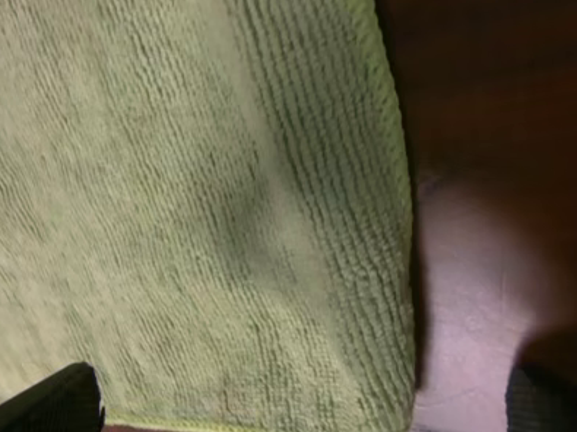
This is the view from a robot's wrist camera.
the green cloth at (121,183) offset from the gripper tips along pointing direction - 4.2 cm
lateral correction for the green cloth at (121,183) - left
